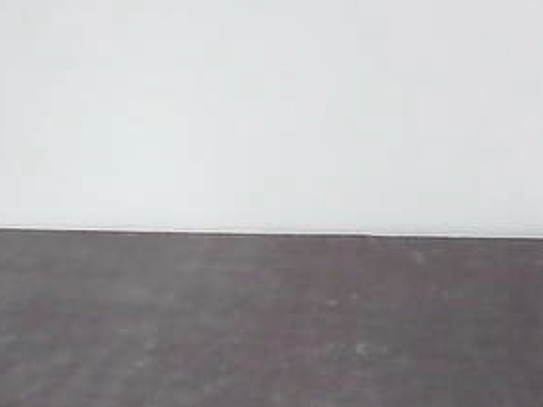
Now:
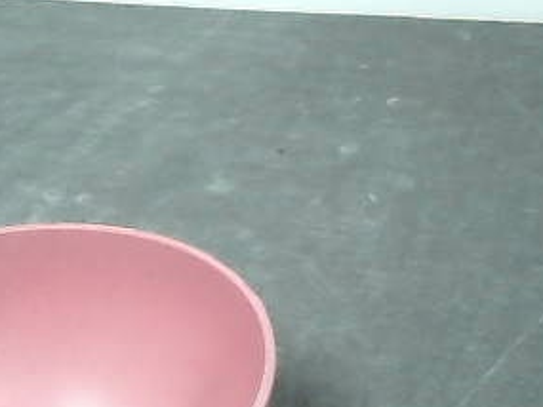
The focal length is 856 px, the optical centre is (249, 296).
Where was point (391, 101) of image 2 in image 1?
[360, 348]
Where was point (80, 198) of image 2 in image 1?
out of view
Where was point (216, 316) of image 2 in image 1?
out of view
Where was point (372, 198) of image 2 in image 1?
out of view
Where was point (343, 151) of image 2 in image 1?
out of view
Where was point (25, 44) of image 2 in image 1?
[26, 292]
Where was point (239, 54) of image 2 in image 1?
[219, 292]
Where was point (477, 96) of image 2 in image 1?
[434, 336]
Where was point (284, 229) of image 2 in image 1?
out of view
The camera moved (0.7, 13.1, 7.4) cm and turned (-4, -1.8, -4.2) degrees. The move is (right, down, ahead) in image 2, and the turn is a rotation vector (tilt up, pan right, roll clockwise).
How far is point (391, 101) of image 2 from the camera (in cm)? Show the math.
Match in image 1: (360, 348)
Lens distortion: small
Without the rotation = (360, 348) rotated by (4, 1.8, 4.2) degrees = (385, 297)
Shift in y = 297 - 101 = 196 px
Pixels from centre = 297 - 296 = 1 px
Depth = (focal length * move down - pixels from centre * move ahead) / shift = (856 * 13.1 - 1 * 7.4) / 196 = (11213.6 - 7.4) / 196 = 11206.2 / 196 = 57.2 cm
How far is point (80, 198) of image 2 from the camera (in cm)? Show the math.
Match in image 1: out of view, so can't triangulate
Estimated depth ≈ 46.6 cm
